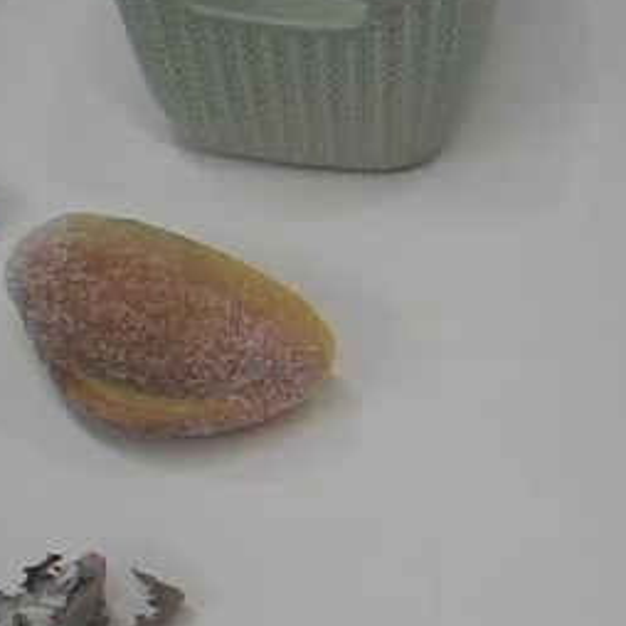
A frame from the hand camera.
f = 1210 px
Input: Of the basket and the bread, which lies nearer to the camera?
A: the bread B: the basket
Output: A: the bread
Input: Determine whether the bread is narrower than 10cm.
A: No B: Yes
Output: B: Yes
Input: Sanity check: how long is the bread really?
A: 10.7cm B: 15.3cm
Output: A: 10.7cm
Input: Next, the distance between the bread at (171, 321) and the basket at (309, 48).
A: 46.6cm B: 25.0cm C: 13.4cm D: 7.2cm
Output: C: 13.4cm
